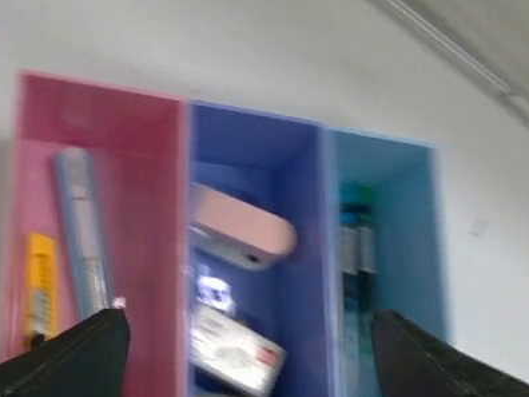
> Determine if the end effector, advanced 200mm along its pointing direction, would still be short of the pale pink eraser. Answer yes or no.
No.
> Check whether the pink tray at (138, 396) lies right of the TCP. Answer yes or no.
No.
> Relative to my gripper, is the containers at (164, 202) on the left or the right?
Left.
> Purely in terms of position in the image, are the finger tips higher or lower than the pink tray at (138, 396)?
Higher.
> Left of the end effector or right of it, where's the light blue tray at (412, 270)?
Right.
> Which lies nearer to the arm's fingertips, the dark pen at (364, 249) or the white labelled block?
The white labelled block.
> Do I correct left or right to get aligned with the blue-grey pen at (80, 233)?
Left.
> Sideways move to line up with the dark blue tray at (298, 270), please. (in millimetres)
Right: 23mm.
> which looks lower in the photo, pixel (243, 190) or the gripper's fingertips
The gripper's fingertips.
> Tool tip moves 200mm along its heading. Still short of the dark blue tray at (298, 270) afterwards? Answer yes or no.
No.
